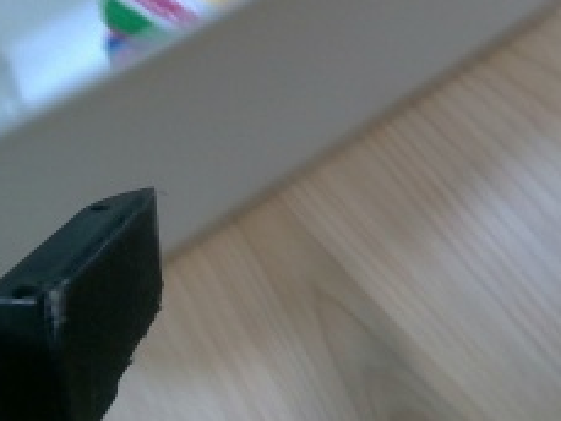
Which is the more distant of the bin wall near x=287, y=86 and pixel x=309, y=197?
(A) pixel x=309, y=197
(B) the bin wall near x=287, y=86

(A) pixel x=309, y=197

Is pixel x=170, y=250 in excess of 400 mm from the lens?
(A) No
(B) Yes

(A) No

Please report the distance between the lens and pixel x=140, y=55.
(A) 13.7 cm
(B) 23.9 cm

(A) 13.7 cm

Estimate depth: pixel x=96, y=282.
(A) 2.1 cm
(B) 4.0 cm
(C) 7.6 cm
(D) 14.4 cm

(C) 7.6 cm

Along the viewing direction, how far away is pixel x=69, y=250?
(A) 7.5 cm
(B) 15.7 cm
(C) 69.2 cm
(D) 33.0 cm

(A) 7.5 cm

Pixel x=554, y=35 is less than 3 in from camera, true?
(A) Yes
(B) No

(B) No

